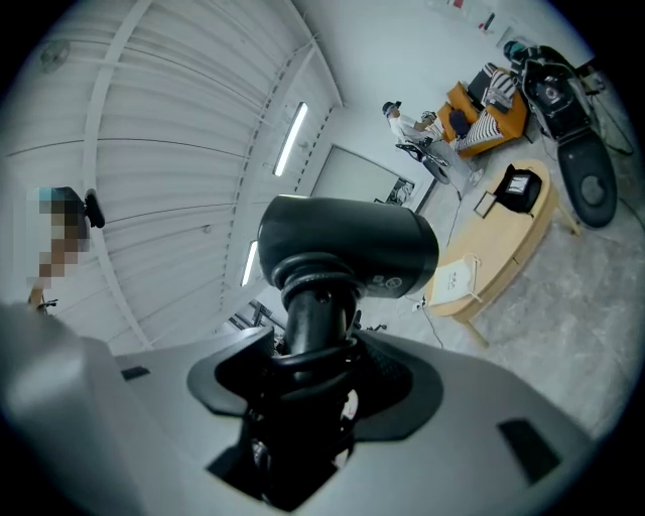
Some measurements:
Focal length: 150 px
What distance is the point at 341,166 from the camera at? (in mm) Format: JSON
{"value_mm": 3530}
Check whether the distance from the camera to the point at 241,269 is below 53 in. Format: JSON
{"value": false}
